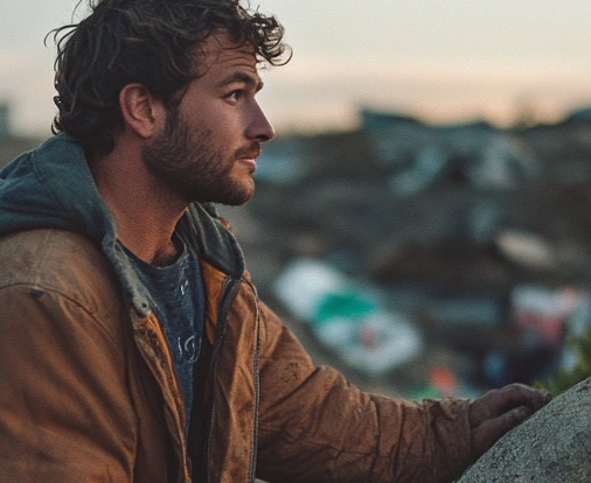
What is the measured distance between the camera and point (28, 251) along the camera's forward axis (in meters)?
1.81

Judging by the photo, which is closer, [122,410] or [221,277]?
[122,410]

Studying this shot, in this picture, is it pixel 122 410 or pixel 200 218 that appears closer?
pixel 122 410

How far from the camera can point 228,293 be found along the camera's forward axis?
2.17m

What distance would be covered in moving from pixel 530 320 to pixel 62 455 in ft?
22.3

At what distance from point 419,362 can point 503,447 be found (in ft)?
25.3

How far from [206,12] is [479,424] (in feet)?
3.90

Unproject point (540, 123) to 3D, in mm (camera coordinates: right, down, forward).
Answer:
(4918, -2390, 20420)

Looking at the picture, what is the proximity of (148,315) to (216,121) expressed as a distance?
1.50 ft

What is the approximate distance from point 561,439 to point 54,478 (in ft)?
3.08

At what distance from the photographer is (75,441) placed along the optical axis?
1725 mm

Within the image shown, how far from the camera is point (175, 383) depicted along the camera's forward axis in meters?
1.90

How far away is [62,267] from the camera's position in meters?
1.80

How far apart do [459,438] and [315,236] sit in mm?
13732

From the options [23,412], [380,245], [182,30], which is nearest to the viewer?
[23,412]

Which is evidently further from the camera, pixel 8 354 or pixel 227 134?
pixel 227 134

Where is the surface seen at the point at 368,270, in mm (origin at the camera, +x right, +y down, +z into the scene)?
(991, 389, 13760)

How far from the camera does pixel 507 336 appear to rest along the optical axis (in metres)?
9.30

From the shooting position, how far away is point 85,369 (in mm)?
1745

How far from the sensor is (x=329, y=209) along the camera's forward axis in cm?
1719

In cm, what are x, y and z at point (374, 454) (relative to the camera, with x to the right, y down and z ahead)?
(19, 51, 244)

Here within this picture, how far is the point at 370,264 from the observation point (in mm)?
13847

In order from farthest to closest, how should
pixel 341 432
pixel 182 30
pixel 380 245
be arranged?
pixel 380 245 → pixel 341 432 → pixel 182 30
